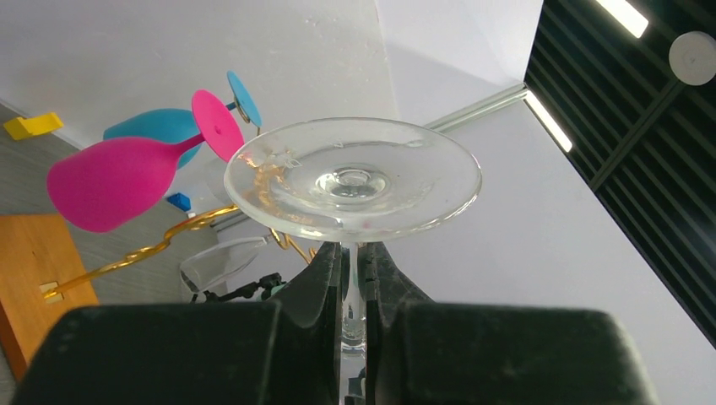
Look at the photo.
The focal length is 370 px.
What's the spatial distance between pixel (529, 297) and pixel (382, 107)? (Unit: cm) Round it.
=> Looks like 55 cm.
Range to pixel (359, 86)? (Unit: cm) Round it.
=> 79 cm from the camera.
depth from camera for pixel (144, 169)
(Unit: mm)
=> Roughly 344 mm from the viewpoint.
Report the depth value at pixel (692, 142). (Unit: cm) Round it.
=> About 183 cm.
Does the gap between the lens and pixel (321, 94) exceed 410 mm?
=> Yes
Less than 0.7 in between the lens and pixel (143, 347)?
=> No
